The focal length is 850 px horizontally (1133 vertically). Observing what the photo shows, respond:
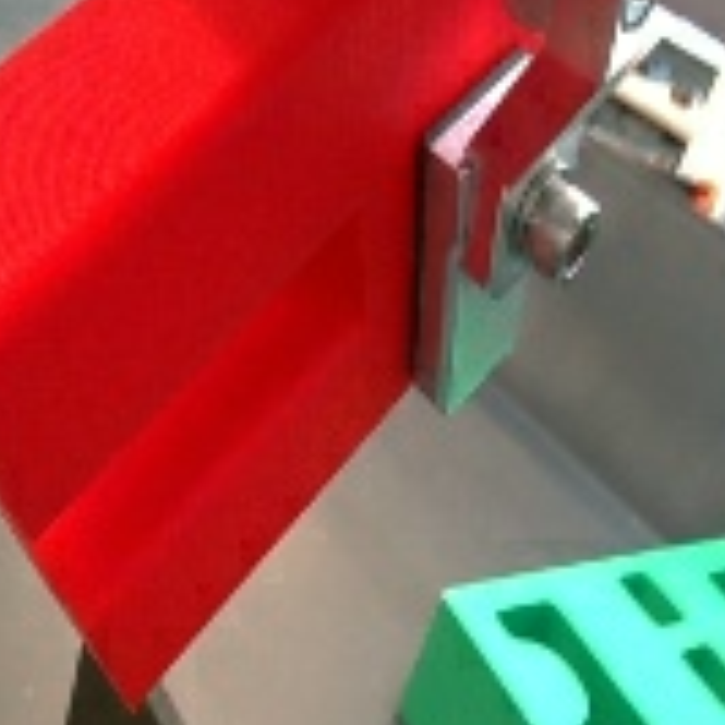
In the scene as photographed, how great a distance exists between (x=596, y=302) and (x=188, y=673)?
14.89 inches

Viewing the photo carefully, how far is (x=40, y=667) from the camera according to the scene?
0.958ft

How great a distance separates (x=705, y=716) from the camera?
0.337m

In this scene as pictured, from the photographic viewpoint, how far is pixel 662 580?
405 mm

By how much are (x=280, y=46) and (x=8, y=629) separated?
256 millimetres

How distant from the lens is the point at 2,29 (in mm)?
429

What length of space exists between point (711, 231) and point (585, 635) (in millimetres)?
294

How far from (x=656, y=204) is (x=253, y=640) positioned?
376mm

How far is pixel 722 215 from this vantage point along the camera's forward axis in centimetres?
59.5

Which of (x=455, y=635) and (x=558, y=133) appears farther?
(x=455, y=635)

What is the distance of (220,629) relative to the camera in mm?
341

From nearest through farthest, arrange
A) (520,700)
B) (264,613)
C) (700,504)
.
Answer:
(520,700) < (264,613) < (700,504)

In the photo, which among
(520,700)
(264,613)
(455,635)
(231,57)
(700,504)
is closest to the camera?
(231,57)

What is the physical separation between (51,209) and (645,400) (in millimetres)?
535

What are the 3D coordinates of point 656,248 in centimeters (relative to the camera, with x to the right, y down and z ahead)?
(19.7, -5.7, 57.6)

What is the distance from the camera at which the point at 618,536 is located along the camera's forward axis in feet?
1.762

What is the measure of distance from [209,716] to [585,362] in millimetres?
370

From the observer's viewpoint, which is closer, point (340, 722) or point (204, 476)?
point (204, 476)

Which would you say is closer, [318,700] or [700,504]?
[318,700]

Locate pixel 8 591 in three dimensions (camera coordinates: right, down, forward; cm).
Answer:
(-13.2, 6.4, 31.1)

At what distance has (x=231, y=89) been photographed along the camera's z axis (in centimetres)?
9.0

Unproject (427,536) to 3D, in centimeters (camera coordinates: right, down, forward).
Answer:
(3.5, 7.0, 45.1)

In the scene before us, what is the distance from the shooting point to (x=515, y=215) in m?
0.114
